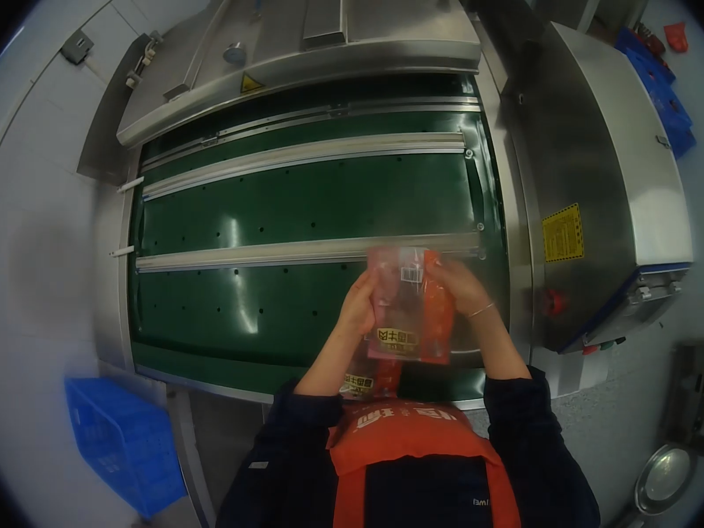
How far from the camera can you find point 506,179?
56.8 centimetres

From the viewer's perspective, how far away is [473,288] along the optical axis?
396 millimetres

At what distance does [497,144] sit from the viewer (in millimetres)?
571

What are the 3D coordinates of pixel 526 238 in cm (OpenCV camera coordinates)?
(42.7, -6.4, 56.5)

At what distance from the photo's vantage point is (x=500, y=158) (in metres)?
0.571

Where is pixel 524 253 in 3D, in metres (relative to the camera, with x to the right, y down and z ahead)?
(0.419, -0.027, 0.565)

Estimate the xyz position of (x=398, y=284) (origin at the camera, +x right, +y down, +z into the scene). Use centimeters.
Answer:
(7.8, 3.5, 44.6)

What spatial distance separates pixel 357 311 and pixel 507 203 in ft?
1.469

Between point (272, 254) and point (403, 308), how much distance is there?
36.8cm

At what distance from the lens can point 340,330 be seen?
440 mm

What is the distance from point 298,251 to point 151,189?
67.5 cm

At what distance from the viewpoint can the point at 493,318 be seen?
0.380m

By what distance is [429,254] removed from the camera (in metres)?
0.447

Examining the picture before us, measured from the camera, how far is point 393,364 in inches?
23.03

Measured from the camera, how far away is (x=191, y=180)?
0.749m
